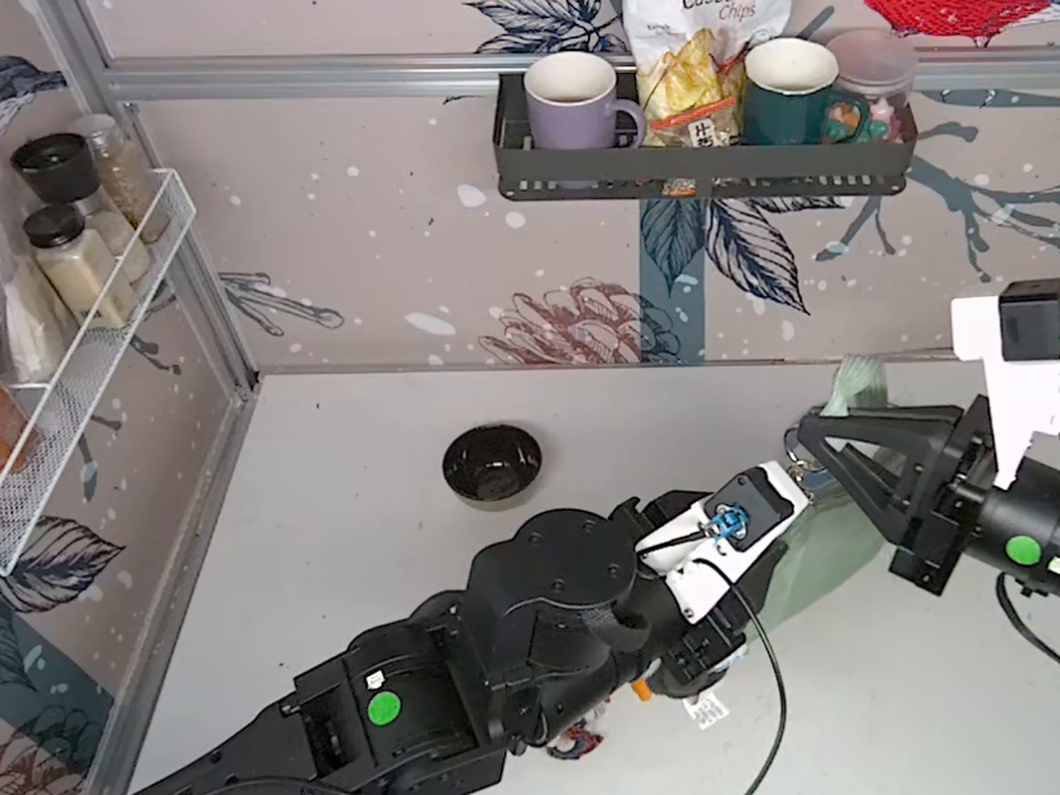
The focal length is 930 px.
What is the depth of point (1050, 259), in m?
1.193
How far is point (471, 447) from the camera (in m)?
1.066
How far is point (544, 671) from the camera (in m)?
0.426
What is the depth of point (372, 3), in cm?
92.6
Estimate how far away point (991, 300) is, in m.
0.413
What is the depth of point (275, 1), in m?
0.918
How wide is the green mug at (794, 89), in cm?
9.7
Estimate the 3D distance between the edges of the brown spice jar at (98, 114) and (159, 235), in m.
0.120
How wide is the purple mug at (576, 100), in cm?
8.7
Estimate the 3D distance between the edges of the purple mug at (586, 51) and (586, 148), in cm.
9.0
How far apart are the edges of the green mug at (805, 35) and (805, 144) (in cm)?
10.1
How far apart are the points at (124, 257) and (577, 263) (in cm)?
52.6
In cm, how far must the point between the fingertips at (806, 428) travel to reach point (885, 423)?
4.5
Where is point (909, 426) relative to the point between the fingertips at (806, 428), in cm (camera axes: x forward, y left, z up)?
-3.7, -4.5, 0.0
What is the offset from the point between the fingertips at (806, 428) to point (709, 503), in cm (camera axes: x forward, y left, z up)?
-4.3, 5.6, -3.8
